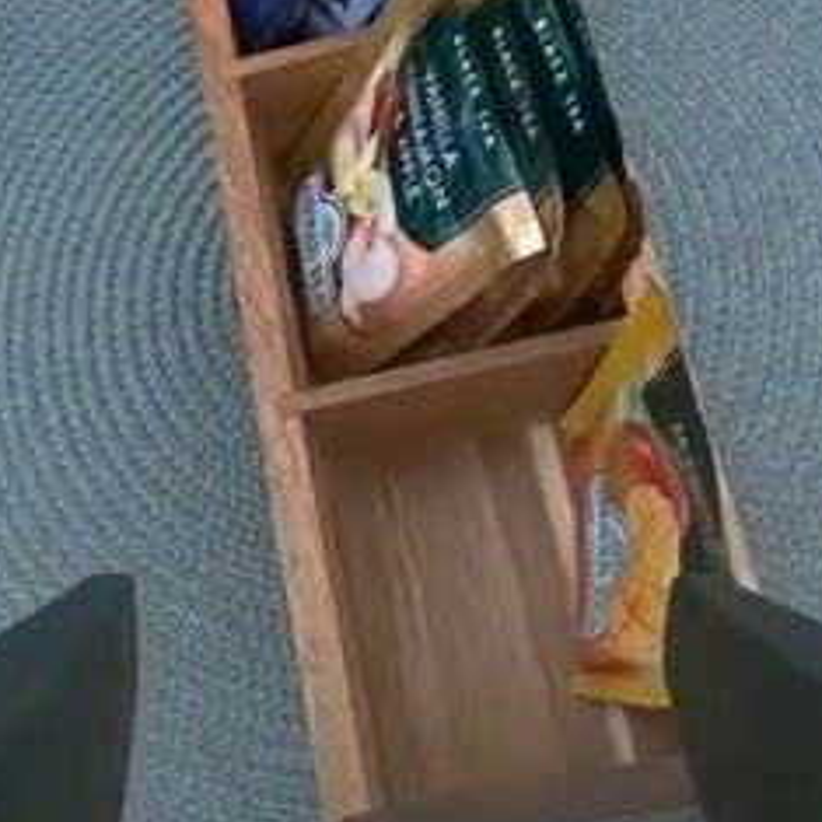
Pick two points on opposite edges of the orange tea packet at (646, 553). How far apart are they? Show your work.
Real size: about 7.1 cm
Edge pixels: (630, 310), (657, 708)
Size in the image = sqrt((657 - 630)^2 + (708 - 310)^2) = 399 px
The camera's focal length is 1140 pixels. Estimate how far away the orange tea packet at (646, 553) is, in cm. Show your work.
Depth = focal length * real size / size in the image = 1140 * 7.1 / 399 = 20.3 cm
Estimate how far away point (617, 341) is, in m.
0.202
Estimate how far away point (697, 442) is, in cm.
17.8
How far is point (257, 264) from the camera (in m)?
0.226
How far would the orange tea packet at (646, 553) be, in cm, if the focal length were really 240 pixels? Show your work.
Depth = focal length * real size / size in the image = 240 * 7.1 / 399 = 4.3 cm
